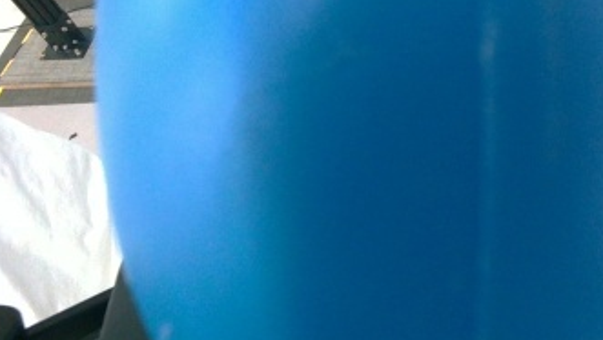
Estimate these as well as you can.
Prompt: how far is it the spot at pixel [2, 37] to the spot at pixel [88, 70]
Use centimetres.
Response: 50.8cm

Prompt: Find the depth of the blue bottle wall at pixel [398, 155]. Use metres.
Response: 0.049m

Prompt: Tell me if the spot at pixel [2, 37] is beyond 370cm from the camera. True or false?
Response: False

